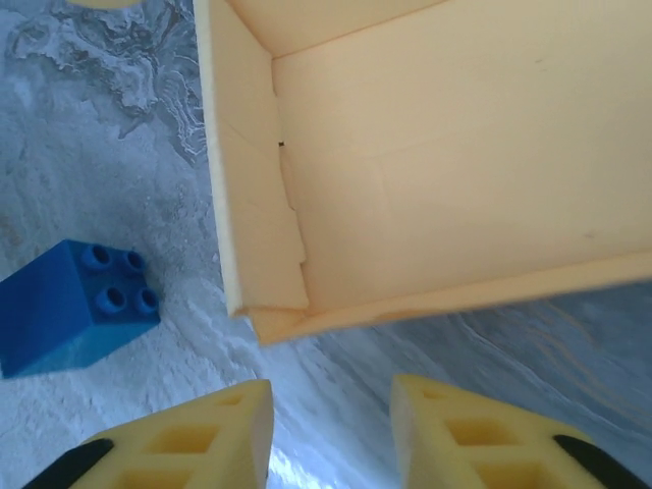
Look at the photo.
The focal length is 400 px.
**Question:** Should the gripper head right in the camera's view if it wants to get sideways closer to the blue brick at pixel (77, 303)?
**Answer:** no

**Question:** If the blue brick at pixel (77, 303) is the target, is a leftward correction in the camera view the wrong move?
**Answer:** no

